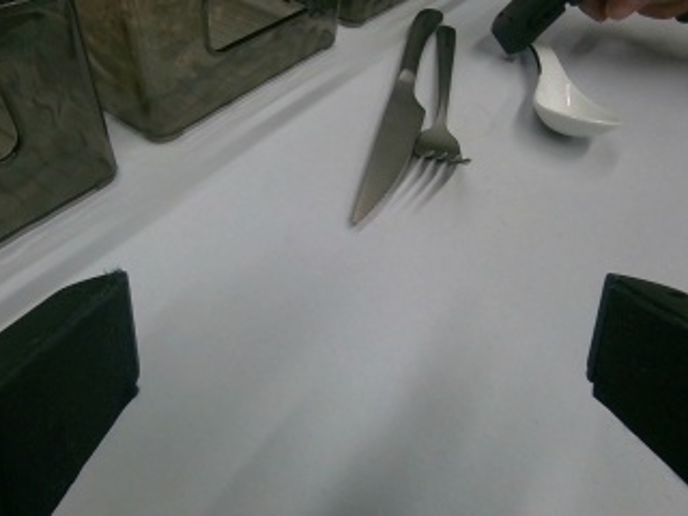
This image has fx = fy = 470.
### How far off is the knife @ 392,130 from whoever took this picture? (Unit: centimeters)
The camera is 24.4 cm from the knife @ 392,130.

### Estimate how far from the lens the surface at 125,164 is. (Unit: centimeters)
Close to 20.6 cm.

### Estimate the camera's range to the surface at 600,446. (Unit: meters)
Estimated at 0.152 m.

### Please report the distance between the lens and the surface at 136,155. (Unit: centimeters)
Its depth is about 21.0 cm.

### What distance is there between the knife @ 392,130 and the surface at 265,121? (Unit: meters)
Straight line: 0.066 m.

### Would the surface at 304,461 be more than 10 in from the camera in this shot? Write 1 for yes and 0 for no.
0

